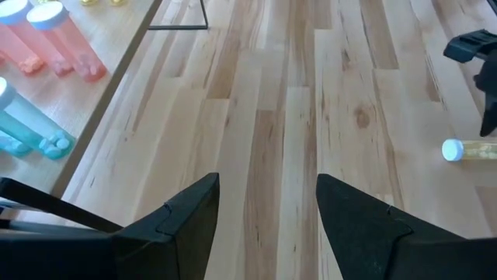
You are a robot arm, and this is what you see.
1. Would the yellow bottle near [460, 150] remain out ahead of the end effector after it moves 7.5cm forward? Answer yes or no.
Yes.
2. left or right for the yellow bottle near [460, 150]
Right.
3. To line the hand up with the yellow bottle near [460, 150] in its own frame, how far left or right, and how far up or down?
Right by 23.6cm, down by 5.3cm.
